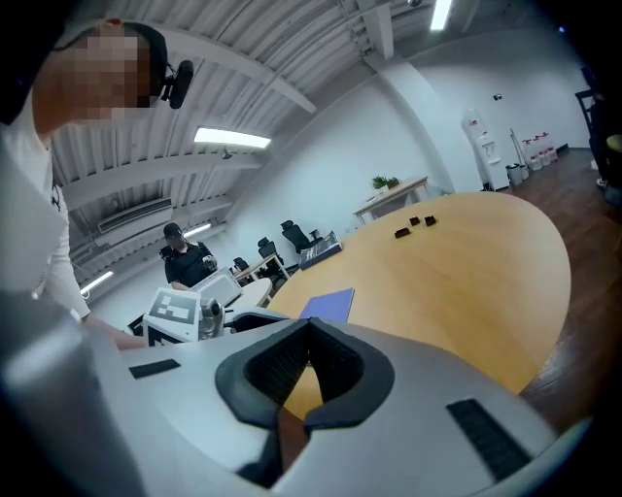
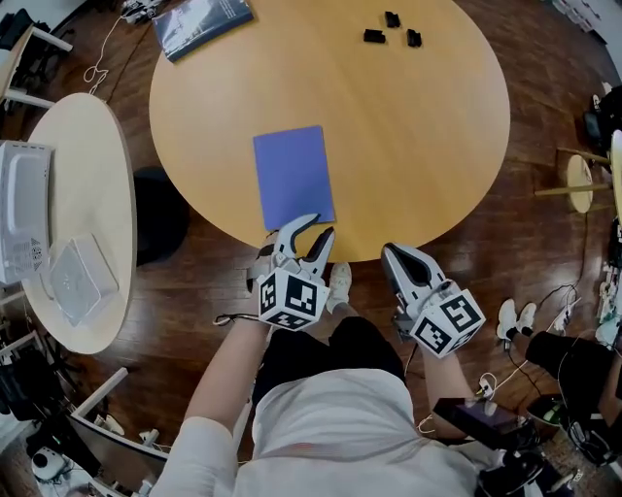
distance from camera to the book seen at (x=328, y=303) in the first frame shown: 0.38 m
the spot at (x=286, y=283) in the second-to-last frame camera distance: 0.75 m
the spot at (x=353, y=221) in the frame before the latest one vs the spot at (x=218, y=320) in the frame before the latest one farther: the spot at (x=353, y=221) in the frame before the latest one
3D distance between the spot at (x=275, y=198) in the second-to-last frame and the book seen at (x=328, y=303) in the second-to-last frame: 3.48 m
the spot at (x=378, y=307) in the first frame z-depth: 0.27 m
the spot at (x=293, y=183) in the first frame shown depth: 3.11 m
